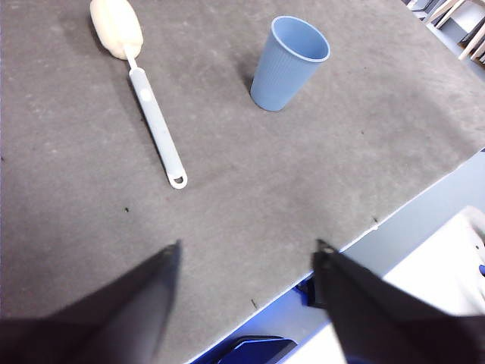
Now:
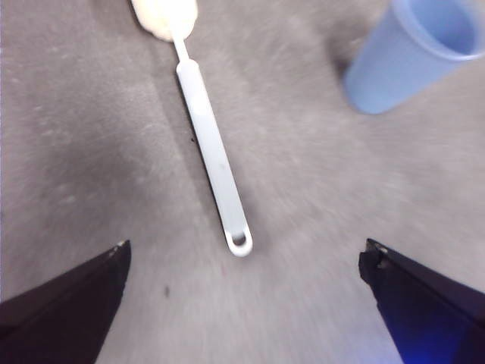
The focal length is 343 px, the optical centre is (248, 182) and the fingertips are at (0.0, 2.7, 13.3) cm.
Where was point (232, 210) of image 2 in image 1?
[172, 160]
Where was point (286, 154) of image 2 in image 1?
[211, 131]
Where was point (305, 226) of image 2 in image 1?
[226, 175]
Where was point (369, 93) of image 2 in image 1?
[266, 93]
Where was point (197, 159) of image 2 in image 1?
[145, 132]
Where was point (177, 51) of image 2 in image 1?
[129, 63]
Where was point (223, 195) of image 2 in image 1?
[165, 151]
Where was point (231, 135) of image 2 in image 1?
[170, 118]
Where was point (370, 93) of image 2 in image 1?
[267, 93]
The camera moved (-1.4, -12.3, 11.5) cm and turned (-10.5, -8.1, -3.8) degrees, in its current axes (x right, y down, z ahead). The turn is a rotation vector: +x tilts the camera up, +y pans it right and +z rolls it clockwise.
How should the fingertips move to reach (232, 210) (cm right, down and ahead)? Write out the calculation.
Same point in image 1: (172, 160)
Lens distortion: small
Without the rotation = (172, 160) rotated by (10.5, 8.1, 3.8) degrees = (224, 93)
Shift in y = 93 - 210 = -117 px
Pixels from centre = 93 - 182 = -89 px
Depth = (focal length × move down - pixels from centre × move ahead) / shift = (343 × (-12.3) - (-89) × 11.5) / (-117) = (-4218.9 - (-1023.5)) / (-117) = -3195.4 / (-117) = 27.3 cm
Right of the camera = (x - centre x) × depth / focal length = (232 - 248) × 27.3 / 343 = -1.3 cm
Down from the camera = (y - centre y) × depth / focal length = (210 - 182) × 27.3 / 343 = 2.2 cm
Offset = (right, down, depth) - fingertips = (-1.3, 2.2, 27.3) - (0.0, 2.7, 13.3) = (-1.3, -0.5, 14.0) cm
Would closing now pinch that exact spot? no
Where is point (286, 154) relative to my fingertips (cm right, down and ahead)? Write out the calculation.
Same point in image 1: (211, 131)
Lens distortion: small
Without the rotation = (211, 131) rotated by (10.5, 8.1, 3.8) degrees = (265, 64)
Shift in y = 64 - 154 = -90 px
Pixels from centre = 64 - 182 = -118 px
Depth = (focal length × move down - pixels from centre × move ahead) / shift = (343 × (-12.3) - (-118) × 11.5) / (-90) = (-4218.9 - (-1357)) / (-90) = -2861.9 / (-90) = 31.8 cm
Right of the camera = (x - centre x) × depth / focal length = (286 - 248) × 31.8 / 343 = 3.5 cm
Down from the camera = (y - centre y) × depth / focal length = (154 - 182) × 31.8 / 343 = -2.6 cm
Offset = (right, down, depth) - fingertips = (3.5, -2.6, 31.8) - (0.0, 2.7, 13.3) = (3.5, -5.3, 18.5) cm
Would closing now pinch that exact spot? no
